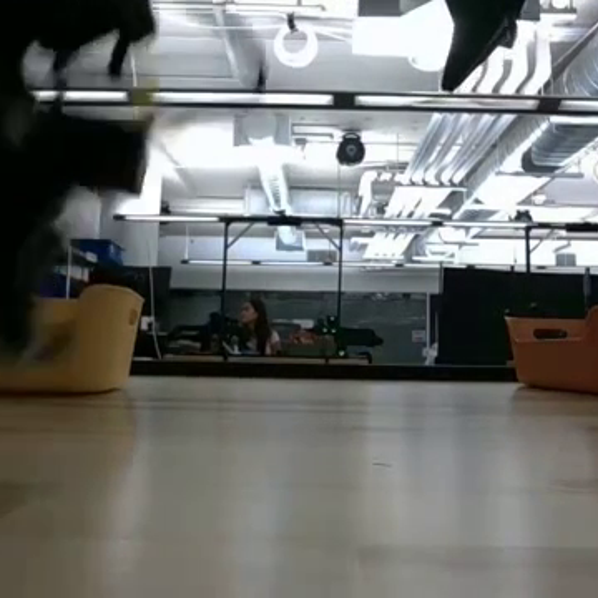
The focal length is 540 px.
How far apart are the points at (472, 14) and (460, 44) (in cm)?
2.6
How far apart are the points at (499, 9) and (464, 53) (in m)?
0.05
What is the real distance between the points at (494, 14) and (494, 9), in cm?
0.8
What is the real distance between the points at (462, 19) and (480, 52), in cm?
3.4
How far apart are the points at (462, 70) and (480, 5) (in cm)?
5.5
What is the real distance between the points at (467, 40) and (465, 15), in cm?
2.2
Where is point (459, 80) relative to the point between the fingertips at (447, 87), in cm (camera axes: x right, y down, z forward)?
1.0, -0.4, -0.5
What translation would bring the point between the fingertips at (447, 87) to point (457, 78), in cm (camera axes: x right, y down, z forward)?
0.7, -0.4, -1.0
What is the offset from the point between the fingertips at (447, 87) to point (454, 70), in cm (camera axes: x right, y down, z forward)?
0.4, -1.1, -1.1
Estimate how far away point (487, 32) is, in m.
0.49
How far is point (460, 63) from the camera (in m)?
0.51
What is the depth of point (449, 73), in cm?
51.3
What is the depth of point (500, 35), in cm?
50.6
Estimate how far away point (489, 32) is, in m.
0.48
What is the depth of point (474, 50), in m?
0.50
